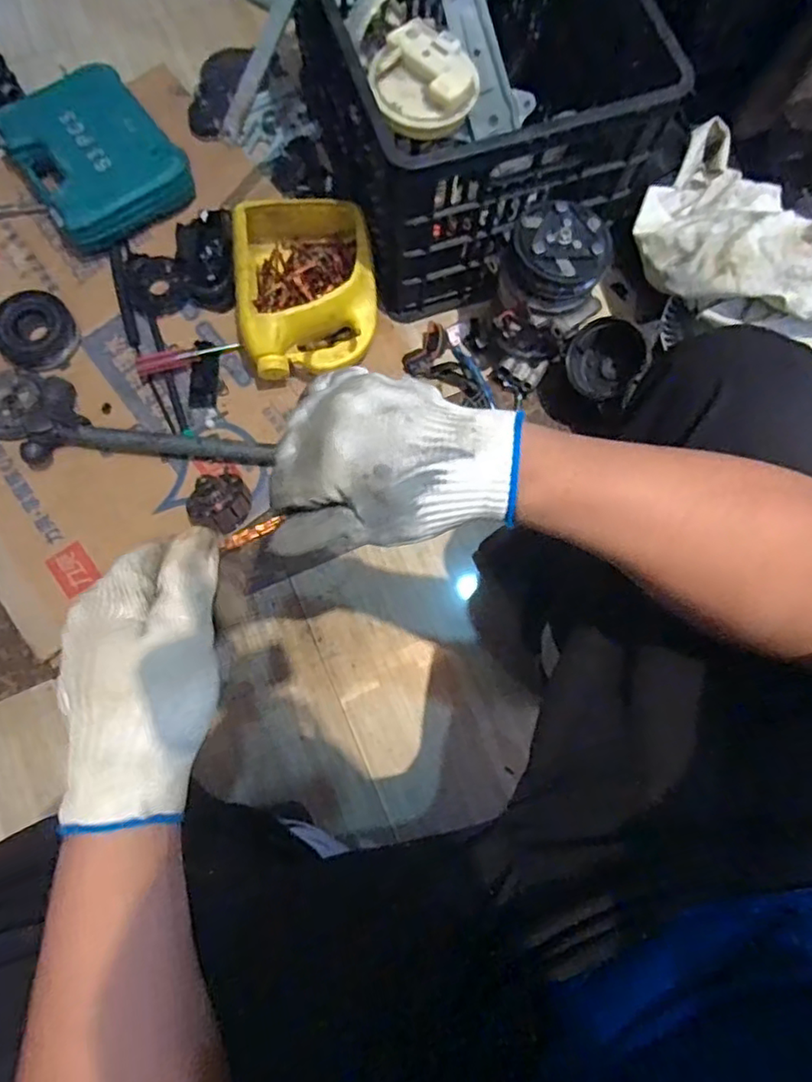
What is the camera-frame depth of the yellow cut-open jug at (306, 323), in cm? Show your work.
Edges: (281, 199), (281, 382)
True size across the view ≈ 24.5 cm
Size in pixels = 382 - 199 = 183 px
Focal length ≈ 600 px
Depth = focal length * true size / size in pixels = 600 * 24.5 / 183 = 80.3 cm
